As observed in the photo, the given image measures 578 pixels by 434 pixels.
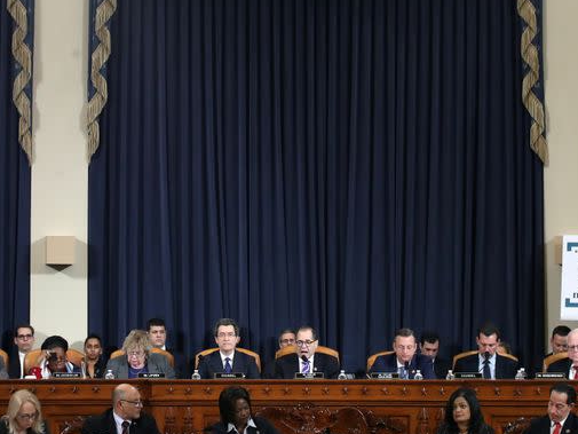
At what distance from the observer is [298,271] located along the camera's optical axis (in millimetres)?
11858

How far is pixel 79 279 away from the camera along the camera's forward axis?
11.9 meters

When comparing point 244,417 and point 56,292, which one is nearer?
point 244,417

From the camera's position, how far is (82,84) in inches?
473

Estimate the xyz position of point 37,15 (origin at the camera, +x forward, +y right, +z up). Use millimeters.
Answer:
(12000, -2148, 1718)

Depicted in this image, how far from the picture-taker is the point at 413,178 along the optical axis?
11.9 metres

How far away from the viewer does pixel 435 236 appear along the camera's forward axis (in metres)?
11.8

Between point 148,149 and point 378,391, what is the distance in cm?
374

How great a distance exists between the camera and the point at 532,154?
1181 cm

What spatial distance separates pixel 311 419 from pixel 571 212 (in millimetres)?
3672

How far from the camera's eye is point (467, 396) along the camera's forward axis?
27.6ft

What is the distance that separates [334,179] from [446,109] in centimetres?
112

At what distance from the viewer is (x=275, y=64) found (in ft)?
39.4

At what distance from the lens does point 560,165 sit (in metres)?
11.8

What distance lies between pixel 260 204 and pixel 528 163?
7.47 ft

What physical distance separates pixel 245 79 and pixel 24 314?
2709mm

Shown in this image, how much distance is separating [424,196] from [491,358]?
1815mm

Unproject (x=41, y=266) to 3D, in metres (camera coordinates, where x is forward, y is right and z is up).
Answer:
(11.87, -2.08, -0.41)

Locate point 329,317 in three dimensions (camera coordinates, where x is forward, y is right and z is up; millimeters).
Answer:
(11874, 337, -846)

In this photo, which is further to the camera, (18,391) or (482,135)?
(482,135)
